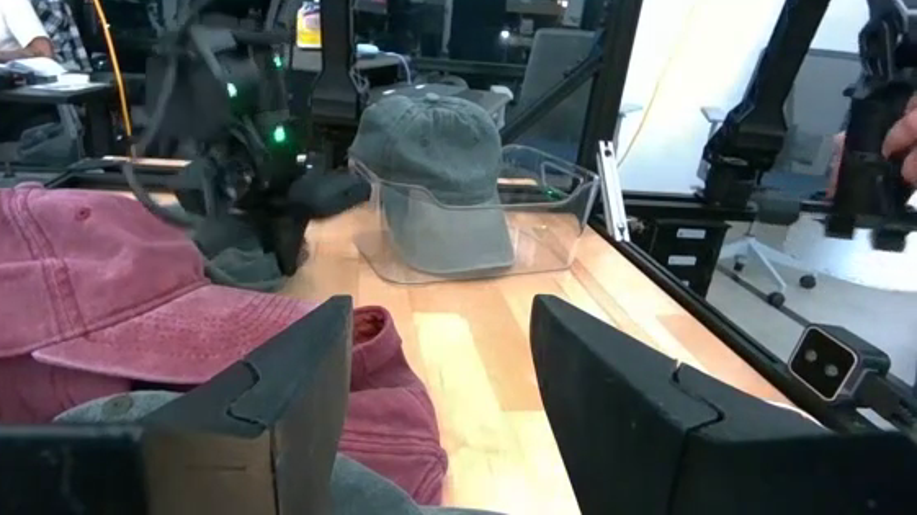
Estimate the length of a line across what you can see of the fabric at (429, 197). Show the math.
True size ~ 18.3 cm
Endpoints: (419, 99), (438, 274)
Size in the image = sqrt((438 - 419)**2 + (274 - 99)**2) = 176 px
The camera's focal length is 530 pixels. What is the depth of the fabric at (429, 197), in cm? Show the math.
Distance from the camera = focal length * true size / size in the image = 530 * 18.3 / 176 = 55.1 cm
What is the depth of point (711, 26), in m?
2.765
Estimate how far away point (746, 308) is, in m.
2.475
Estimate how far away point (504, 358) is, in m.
0.423
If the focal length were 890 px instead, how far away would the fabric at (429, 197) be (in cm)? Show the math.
Distance from the camera = focal length * true size / size in the image = 890 * 18.3 / 176 = 92.5 cm
